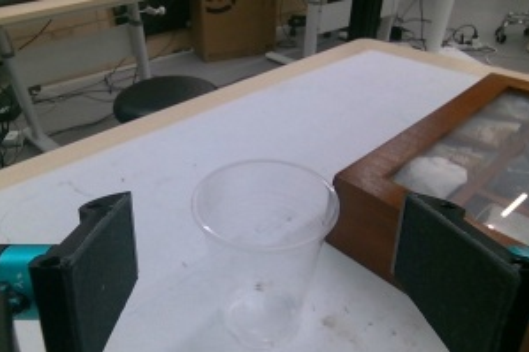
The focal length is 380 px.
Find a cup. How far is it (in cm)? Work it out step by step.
Location: (264, 200)
Endpoints: (252, 161), (298, 323)
Apparent span = sqrt((298 - 252)**2 + (323 - 161)**2) = 168 px
Physical span ~ 9.5 cm
Distance = focal length * physical span / apparent span = 380 * 9.5 / 168 = 21.5 cm
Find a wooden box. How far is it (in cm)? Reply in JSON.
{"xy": [506, 147], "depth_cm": 29.4}
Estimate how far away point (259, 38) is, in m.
2.62
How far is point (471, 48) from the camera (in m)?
2.70
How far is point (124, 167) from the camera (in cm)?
38.5
